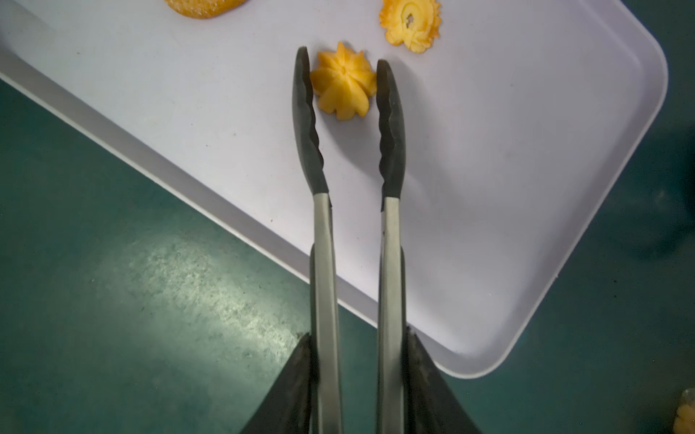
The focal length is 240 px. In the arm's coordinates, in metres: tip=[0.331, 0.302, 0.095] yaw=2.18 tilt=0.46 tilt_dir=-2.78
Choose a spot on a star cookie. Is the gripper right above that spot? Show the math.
Star cookie: at (344, 80)
Where the gripper would land: (345, 290)
Error right in the picture ≈ -0.002 m
Error up in the picture ≈ 0.125 m
Picture right, in the arm's axes = (cos(yaw), sin(yaw)) = (cos(2.18), sin(2.18)) = (-0.572, 0.820)
Picture up, in the arm's axes = (-sin(yaw), cos(yaw)) = (-0.820, -0.572)
Move = error right × picture right + error up × picture up = -0.002 × (-0.572, 0.820) + 0.125 × (-0.820, -0.572) = (-0.101, -0.073) m
Target = tip + move = (0.331, 0.302) + (-0.101, -0.073) = (0.230, 0.229) m
Length of the move = √((-0.101)² + (-0.073)²) = 0.125 m
Lined up (within 0.02 m)? 0.125 ≥ 0.02, so no
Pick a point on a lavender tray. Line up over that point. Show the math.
Lavender tray: at (527, 188)
Where the gripper would land: (345, 290)
Error right in the picture ≈ 0.136 m
Error up in the picture ≈ 0.066 m
Picture right, in the arm's axes = (cos(yaw), sin(yaw)) = (cos(2.18), sin(2.18)) = (-0.572, 0.820)
Picture up, in the arm's axes = (-sin(yaw), cos(yaw)) = (-0.820, -0.572)
Move = error right × picture right + error up × picture up = 0.136 × (-0.572, 0.820) + 0.066 × (-0.820, -0.572) = (-0.132, 0.074) m
Target = tip + move = (0.331, 0.302) + (-0.132, 0.074) = (0.199, 0.376) m
Length of the move = √((-0.132)² + 0.074²) = 0.151 m
Already lined up (within 0.02 m)? 0.151 ≥ 0.02, so no
